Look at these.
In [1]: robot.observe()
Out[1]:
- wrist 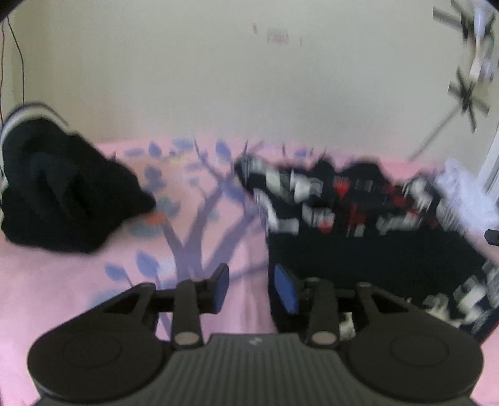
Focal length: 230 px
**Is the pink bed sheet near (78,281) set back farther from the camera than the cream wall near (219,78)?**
nope

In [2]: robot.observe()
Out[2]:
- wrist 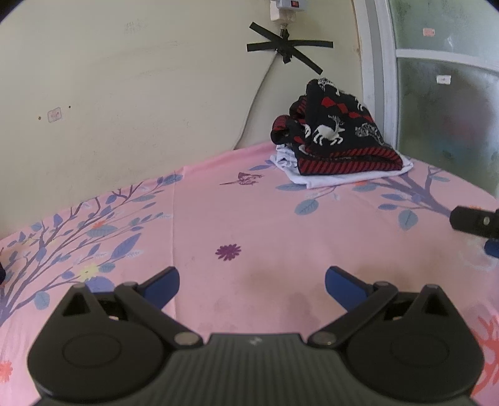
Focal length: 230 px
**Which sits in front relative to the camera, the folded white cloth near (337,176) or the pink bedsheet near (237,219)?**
the pink bedsheet

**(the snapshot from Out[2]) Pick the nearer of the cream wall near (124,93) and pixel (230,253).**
pixel (230,253)

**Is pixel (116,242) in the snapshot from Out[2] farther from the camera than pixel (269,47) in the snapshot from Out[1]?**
nope

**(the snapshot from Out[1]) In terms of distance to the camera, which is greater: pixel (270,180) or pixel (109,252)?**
pixel (270,180)

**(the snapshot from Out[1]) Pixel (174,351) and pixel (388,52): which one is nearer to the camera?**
pixel (174,351)

